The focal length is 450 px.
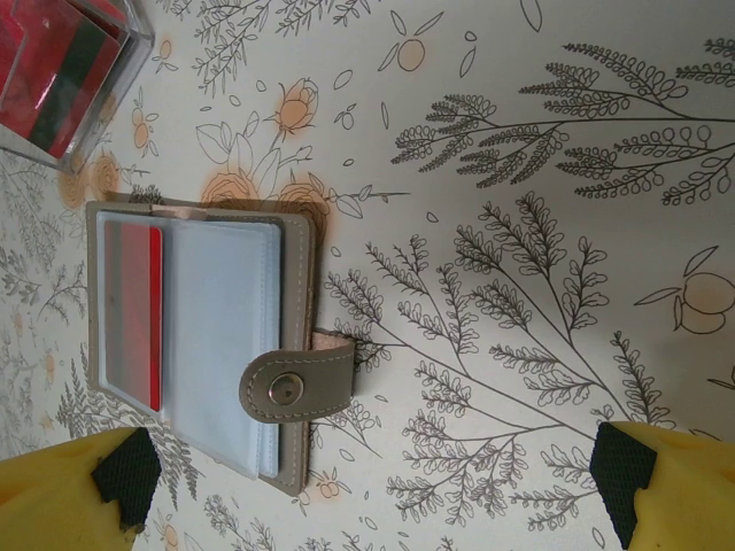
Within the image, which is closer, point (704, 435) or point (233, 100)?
point (704, 435)

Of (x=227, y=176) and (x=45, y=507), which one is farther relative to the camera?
(x=227, y=176)

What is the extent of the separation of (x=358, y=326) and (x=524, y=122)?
0.259 ft

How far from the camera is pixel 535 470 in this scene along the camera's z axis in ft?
0.389

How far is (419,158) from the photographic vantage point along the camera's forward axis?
13.3 cm

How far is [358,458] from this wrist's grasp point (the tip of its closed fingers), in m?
0.065

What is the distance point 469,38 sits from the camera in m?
0.122

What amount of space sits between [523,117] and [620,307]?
53 mm

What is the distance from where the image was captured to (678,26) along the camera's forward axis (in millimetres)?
96

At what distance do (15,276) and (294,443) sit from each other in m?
0.292

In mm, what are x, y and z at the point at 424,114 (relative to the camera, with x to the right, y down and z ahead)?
(16, -47, 131)

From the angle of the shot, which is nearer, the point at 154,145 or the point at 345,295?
the point at 345,295

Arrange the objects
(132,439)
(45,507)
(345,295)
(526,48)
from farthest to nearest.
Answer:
(345,295) > (526,48) > (132,439) > (45,507)

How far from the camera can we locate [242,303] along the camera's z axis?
0.542 feet

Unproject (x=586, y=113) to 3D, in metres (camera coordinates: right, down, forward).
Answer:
(0.052, -0.039, 0.107)

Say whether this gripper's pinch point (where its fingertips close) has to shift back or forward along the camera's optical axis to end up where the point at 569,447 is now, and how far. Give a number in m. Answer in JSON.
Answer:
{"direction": "forward", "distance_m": 0.020}

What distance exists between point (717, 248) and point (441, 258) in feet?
0.211

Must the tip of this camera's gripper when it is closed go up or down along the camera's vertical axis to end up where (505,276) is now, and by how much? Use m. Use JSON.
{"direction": "up", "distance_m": 0.035}

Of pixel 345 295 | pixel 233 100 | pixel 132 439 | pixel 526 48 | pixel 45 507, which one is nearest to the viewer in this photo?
pixel 45 507

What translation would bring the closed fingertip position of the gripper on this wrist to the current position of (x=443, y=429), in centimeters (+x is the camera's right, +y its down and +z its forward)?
(2.1, 1.1, 4.0)

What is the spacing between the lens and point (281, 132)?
16.4 centimetres

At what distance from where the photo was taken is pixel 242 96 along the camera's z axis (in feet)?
0.574

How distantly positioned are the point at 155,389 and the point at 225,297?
2.80 inches

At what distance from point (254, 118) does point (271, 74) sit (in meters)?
0.018

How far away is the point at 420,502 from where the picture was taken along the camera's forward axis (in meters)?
0.139

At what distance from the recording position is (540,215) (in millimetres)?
114

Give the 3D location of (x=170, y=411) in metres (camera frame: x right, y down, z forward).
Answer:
(-0.090, 0.061, 0.199)
